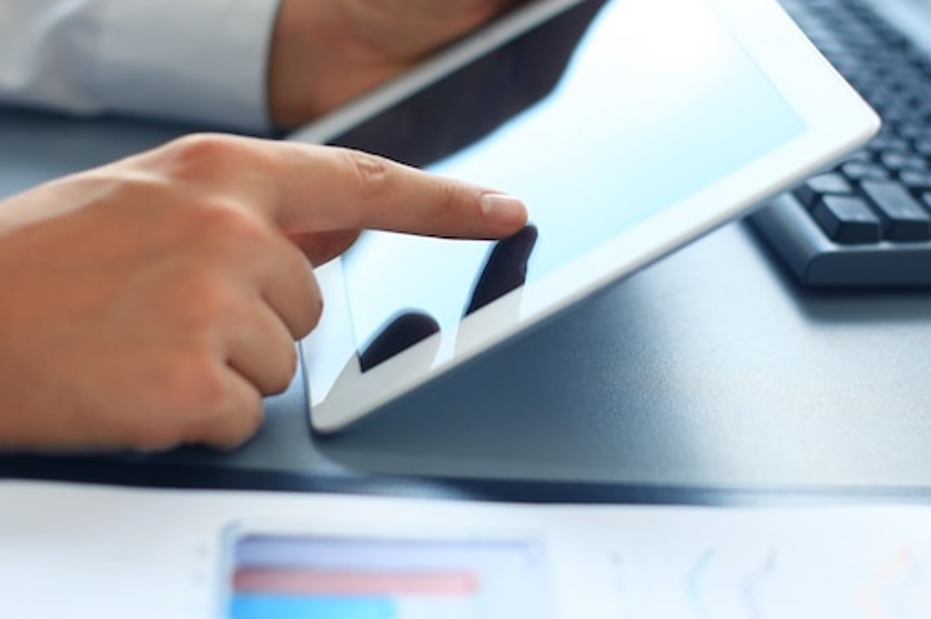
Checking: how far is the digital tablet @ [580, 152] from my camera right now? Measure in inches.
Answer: About 25.7 in
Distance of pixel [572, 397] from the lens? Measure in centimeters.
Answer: About 61.5 cm
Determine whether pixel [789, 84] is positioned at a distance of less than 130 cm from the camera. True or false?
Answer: True
